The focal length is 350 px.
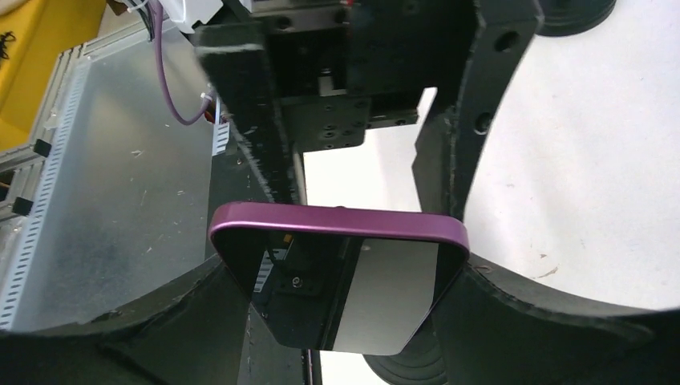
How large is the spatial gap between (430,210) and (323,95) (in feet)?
0.252

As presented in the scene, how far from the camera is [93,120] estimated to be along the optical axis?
650 millimetres

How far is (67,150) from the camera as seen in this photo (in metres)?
0.636

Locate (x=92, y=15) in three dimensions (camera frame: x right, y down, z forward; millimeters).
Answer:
(-1615, -1168, 2316)

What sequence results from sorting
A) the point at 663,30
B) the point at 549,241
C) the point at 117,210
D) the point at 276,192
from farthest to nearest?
the point at 117,210 > the point at 663,30 > the point at 549,241 > the point at 276,192

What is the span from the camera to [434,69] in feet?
0.466

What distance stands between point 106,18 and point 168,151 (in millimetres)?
2553

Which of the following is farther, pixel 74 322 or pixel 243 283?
pixel 243 283

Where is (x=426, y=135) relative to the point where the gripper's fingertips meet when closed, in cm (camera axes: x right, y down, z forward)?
(4.8, -4.5, 2.2)

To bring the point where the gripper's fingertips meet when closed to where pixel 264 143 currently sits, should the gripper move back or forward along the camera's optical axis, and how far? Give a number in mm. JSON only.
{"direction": "back", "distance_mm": 19}

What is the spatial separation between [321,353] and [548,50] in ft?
1.432

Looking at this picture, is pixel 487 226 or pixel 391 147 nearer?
pixel 487 226

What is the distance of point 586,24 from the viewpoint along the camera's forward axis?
1.305ft

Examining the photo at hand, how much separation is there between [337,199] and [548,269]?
22.8 centimetres

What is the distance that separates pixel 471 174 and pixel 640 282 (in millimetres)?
265

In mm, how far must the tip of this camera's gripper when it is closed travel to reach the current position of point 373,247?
61

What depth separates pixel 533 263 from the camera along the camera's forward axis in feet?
1.045

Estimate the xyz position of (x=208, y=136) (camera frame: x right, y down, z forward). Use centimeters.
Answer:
(-19.3, -8.2, 53.0)

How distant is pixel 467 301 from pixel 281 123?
8.6 centimetres

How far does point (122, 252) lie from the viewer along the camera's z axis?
1.597 feet

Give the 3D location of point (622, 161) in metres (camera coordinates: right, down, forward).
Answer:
(0.286, -0.027, 0.330)

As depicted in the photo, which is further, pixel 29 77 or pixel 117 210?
pixel 29 77

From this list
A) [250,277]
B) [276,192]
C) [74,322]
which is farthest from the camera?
[276,192]

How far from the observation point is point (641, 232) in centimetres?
30.2

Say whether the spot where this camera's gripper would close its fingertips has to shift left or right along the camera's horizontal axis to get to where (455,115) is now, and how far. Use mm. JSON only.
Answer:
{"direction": "right", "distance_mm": 49}

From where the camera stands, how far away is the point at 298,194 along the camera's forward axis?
149mm

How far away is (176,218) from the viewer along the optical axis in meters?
0.480
